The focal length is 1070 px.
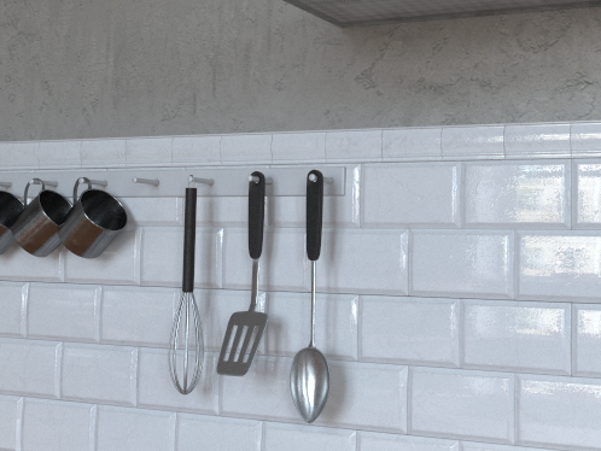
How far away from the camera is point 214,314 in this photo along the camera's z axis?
2063mm

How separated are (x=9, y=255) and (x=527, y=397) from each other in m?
1.15

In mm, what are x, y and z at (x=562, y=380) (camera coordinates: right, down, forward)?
(429, 253, 1761)

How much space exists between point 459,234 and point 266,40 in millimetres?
563

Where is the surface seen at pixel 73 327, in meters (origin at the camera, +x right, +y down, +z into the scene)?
(-0.47, 0.21, 2.22)

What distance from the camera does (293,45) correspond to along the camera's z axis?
205cm

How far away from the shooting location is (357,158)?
6.37 feet

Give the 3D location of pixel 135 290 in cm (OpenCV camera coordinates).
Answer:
(-33, 13, 215)

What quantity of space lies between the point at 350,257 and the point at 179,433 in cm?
50

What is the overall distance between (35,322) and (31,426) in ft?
0.70

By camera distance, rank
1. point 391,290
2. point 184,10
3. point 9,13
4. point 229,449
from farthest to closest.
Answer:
point 9,13, point 184,10, point 229,449, point 391,290

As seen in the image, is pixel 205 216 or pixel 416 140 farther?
pixel 205 216

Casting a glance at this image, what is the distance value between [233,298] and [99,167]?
1.37ft

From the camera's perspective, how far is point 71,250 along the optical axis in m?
2.10

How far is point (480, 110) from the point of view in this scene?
1.88m

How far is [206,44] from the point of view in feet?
7.04

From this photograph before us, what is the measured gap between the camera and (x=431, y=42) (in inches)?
75.8

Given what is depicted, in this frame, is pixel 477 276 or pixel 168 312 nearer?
pixel 477 276

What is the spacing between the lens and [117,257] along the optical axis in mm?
2171

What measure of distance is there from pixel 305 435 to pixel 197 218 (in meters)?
0.46

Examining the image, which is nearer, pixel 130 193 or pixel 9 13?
pixel 130 193

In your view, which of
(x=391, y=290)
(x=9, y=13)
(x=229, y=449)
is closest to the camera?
(x=391, y=290)

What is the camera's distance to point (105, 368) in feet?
7.14
